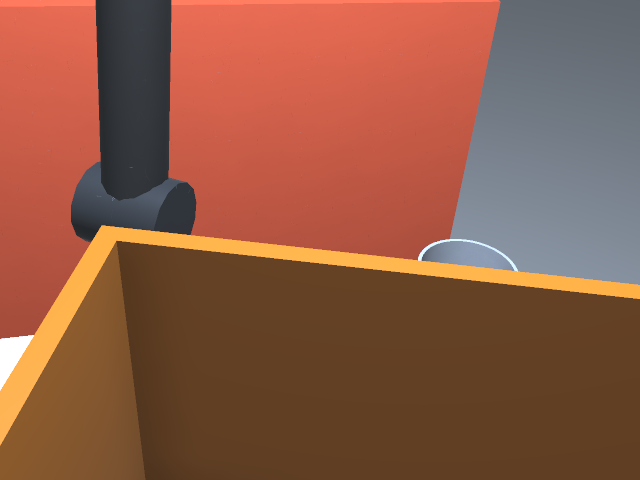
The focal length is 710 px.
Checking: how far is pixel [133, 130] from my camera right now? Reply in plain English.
That's 46.9 cm.
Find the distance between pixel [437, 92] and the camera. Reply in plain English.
It's about 86.9 cm away.
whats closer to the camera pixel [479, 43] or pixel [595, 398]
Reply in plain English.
Pixel [595, 398] is nearer.
